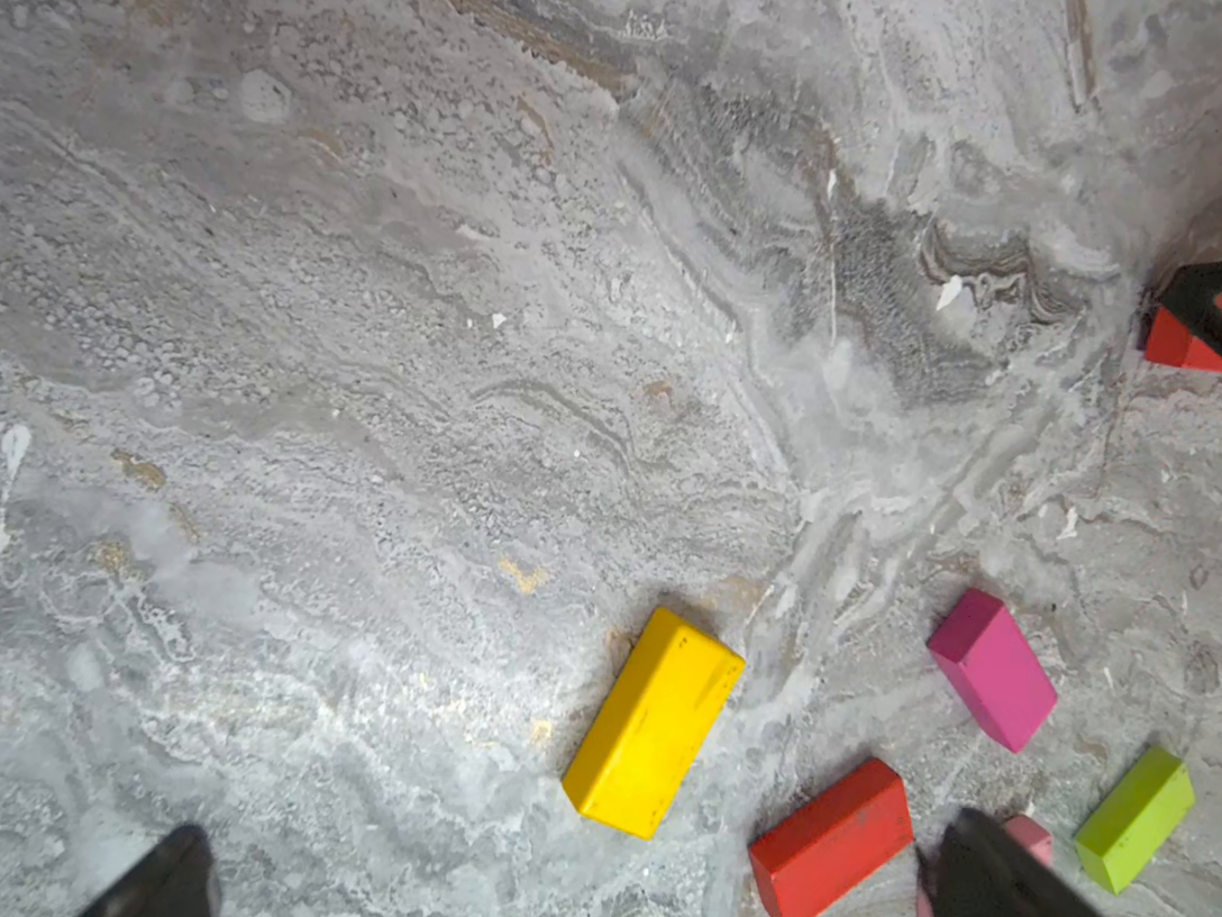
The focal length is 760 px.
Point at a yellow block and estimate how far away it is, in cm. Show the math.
Position in the image: (660, 709)
Edges: (600, 822), (701, 633)
Size in the image = sqrt((701 - 600)**2 + (822 - 633)**2) = 214 px
Actual size ~ 5.9 cm
Depth = focal length * actual size / size in the image = 760 * 5.9 / 214 = 21.0 cm
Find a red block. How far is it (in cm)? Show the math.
Position in the image: (848, 832)
Edges: (761, 897), (905, 792)
Size in the image = sqrt((905 - 761)**2 + (897 - 792)**2) = 178 px
Actual size ~ 6.2 cm
Depth = focal length * actual size / size in the image = 760 * 6.2 / 178 = 26.5 cm
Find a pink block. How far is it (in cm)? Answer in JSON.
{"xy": [983, 653], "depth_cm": 27.2}
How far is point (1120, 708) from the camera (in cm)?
34.3
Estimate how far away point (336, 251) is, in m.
0.18
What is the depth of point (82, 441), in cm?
16.2
